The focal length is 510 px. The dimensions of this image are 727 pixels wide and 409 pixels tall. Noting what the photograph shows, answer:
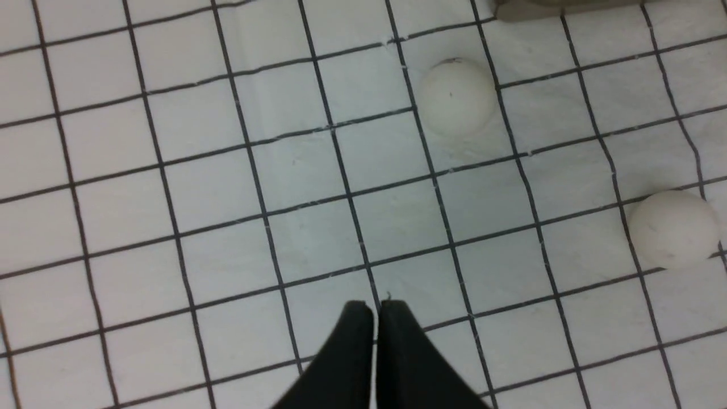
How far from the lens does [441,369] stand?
86 mm

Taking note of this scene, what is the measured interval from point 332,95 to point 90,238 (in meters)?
0.149

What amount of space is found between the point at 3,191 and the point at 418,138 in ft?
0.729

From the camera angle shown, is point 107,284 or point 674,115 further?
point 674,115

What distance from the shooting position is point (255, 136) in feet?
0.918

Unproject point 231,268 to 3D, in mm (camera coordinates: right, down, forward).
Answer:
(-71, 31, 271)

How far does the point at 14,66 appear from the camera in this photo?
0.279m

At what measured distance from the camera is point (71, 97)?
0.278m

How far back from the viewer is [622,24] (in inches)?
11.60

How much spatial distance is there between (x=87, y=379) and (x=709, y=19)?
0.395 meters

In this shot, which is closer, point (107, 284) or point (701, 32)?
point (107, 284)

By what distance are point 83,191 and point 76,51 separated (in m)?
0.078

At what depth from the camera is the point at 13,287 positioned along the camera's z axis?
26.6 centimetres

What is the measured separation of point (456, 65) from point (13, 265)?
24.9 centimetres

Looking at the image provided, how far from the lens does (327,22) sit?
0.289m

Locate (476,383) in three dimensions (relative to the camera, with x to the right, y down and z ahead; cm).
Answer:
(5.8, 9.1, 27.0)

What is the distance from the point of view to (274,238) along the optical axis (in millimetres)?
274

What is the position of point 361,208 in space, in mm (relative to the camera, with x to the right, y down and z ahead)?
(-3, -1, 277)

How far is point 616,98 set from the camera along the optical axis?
0.950 ft

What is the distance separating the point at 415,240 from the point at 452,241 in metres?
0.020

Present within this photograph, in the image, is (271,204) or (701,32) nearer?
(271,204)
